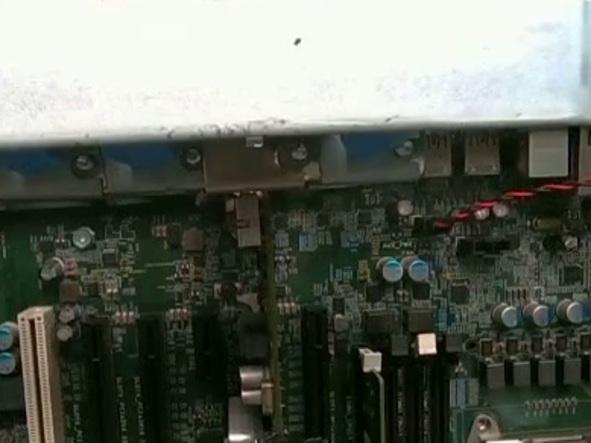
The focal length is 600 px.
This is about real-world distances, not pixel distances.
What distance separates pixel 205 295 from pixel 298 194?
0.051m

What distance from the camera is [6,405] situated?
212 mm

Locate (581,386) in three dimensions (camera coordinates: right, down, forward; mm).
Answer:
(115, 67, 243)

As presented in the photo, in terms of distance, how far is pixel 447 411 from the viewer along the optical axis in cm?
23.2

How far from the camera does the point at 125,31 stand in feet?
0.237

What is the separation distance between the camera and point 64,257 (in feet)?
0.712

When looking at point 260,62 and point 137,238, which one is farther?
point 137,238

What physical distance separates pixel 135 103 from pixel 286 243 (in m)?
0.157

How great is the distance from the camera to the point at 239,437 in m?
0.171

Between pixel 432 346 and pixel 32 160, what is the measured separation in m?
0.159

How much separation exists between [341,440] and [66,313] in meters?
0.116

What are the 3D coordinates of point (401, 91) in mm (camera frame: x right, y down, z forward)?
(13, -16, 77)

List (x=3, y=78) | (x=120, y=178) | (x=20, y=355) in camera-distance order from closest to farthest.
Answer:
(x=3, y=78), (x=120, y=178), (x=20, y=355)

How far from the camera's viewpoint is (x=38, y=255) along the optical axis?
216mm

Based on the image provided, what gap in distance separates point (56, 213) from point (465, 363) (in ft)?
0.549

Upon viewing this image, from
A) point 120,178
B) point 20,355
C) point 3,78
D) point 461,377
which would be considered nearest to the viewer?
point 3,78

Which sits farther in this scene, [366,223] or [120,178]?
[366,223]

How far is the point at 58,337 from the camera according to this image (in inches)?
8.12

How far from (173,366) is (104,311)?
3.4 cm

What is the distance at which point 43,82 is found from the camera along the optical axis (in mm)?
71

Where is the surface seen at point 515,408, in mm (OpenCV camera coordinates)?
(88, 75, 240)

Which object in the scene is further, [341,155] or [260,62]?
[341,155]

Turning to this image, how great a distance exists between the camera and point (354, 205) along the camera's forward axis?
9.04 inches
